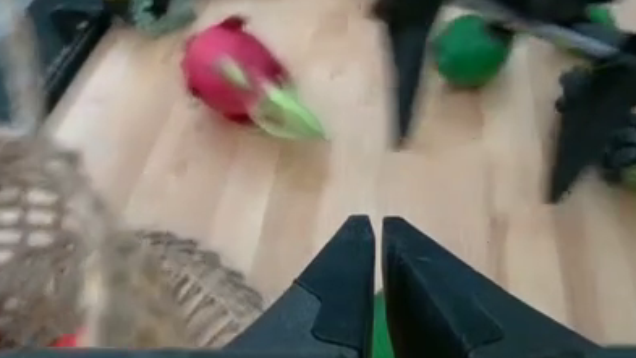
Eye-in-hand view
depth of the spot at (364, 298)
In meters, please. 0.072 m.
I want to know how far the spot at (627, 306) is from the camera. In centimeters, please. 35.2 cm.
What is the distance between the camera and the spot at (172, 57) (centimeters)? 64.0 cm.
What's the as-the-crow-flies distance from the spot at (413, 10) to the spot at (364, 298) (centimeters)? 19.5 cm.
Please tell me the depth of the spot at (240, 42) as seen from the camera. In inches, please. 19.4 in.
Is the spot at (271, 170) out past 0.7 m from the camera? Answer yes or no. No.
